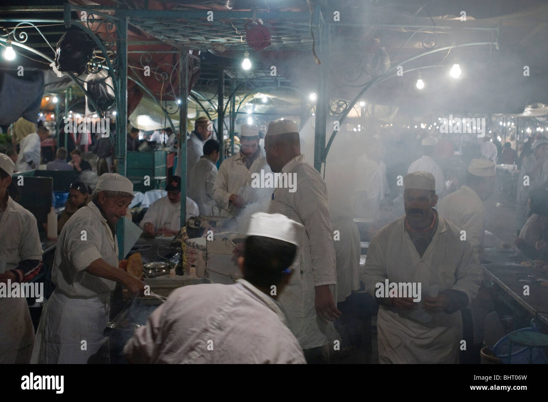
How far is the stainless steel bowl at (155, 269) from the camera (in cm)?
438.3
